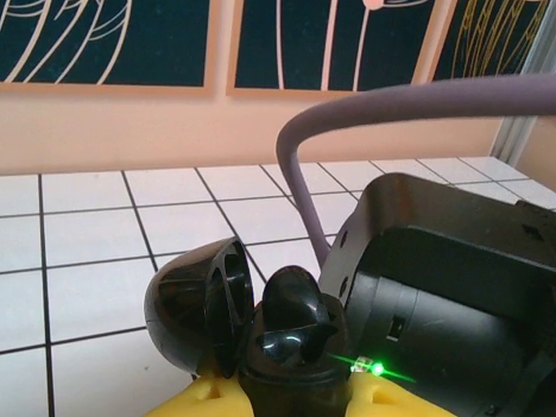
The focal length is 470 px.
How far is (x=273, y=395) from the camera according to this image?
3.10 inches

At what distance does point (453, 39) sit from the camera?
770 millimetres

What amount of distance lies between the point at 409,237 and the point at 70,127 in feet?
1.833

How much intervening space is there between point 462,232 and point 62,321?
13.99 inches

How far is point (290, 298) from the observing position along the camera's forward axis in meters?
0.097

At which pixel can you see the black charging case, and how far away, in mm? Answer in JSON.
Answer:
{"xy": [295, 360], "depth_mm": 87}

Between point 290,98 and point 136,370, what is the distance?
464 millimetres

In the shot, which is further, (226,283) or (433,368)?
(433,368)

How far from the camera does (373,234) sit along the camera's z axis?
127mm

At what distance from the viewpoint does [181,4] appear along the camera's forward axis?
572 millimetres

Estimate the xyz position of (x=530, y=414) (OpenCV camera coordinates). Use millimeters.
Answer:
(80, 65, 145)

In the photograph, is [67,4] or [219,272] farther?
[67,4]

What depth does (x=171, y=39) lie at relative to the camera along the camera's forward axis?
587 mm

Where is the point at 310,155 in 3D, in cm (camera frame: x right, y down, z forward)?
(5.3, -8.5, 76.0)

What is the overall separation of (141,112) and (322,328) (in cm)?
57.2

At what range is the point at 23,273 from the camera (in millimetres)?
426

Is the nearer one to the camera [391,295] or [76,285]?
[391,295]

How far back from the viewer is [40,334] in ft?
1.208
